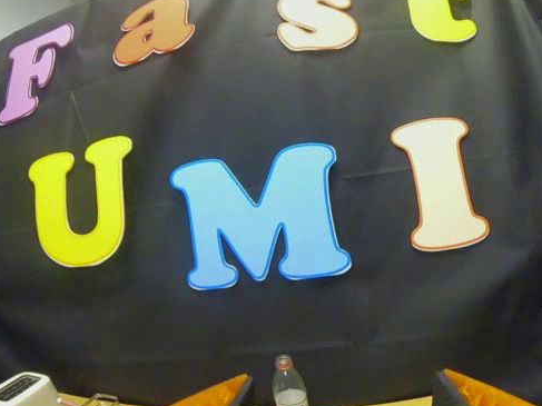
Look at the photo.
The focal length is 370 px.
Looking at this photo, what's the depth of the spot at pixel [475, 50]? Answer: 669 mm
In this picture, how far from the camera is the spot at pixel [166, 137]? Answer: 772 mm
Of the spot at pixel [341, 5] and the spot at pixel [534, 112], which lies nearer to the camera? Answer: The spot at pixel [534, 112]
I'd like the distance from the camera to the spot at pixel [205, 240]. Answer: 742 mm
Find the depth of the spot at pixel [348, 312]. Answer: 685 mm
What's the depth to the spot at pixel [529, 95]? Answer: 629 mm
